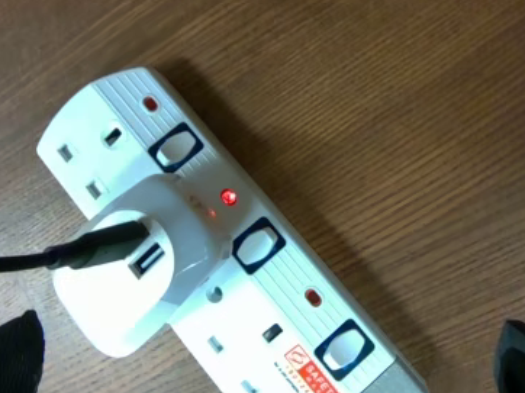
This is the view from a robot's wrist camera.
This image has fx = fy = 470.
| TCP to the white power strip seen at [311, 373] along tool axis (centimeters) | 6.5 |
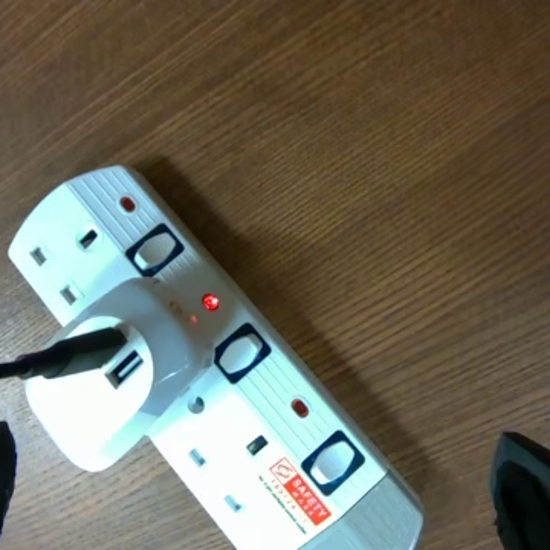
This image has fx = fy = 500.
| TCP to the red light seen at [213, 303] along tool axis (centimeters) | 10.5 |
